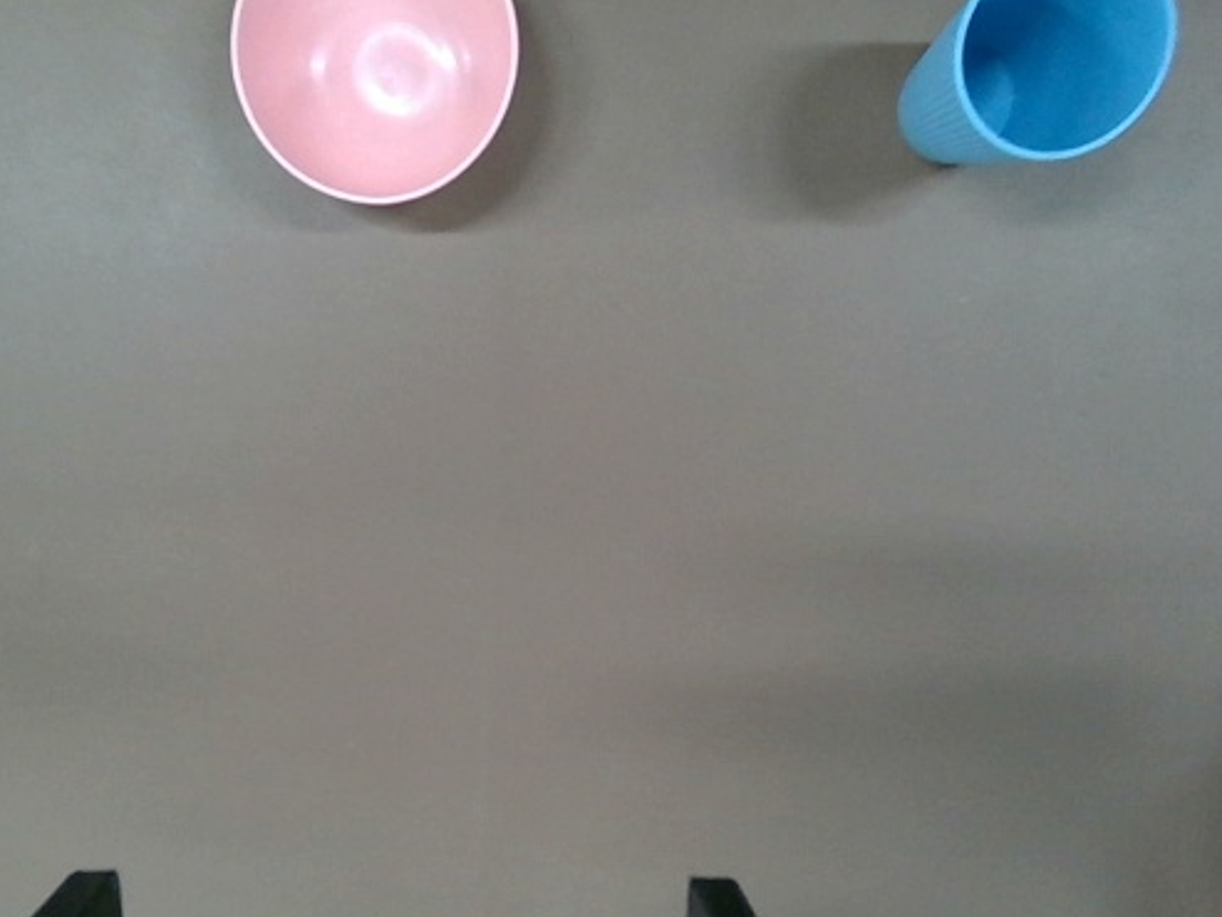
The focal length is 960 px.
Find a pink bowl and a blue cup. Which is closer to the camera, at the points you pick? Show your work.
Pink bowl: at (375, 55), depth ~ 48.2 cm
Blue cup: at (1057, 50), depth ~ 43.0 cm
Depths: 43.0 < 48.2
Closer: blue cup
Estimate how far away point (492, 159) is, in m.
0.499
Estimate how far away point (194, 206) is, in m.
0.518
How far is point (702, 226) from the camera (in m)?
0.498
